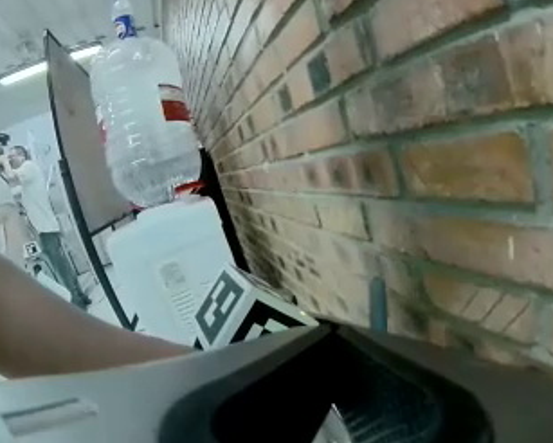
The camera is separated from the point at <314, 215> by 44.1 centimeters.
The point at <135, 171> lies at roughly 67.9 centimeters from the camera.
The range from the camera to the point at <359, 51> is 21.2 centimeters.
The depth gap between the point at <361, 262> and the farther point at <258, 134> is 20.8 centimeters.
The point at <314, 215> lies at a distance from the point at <359, 51> of about 27.2 centimeters.
From where the picture was taken, the point at <334, 314> is about 53.0 centimeters away.
The Euclidean distance from the point at <135, 171> to the point at <334, 314> measures 58.5 centimeters.
From the lens, the point at <119, 152> is about 65.6 centimeters away.
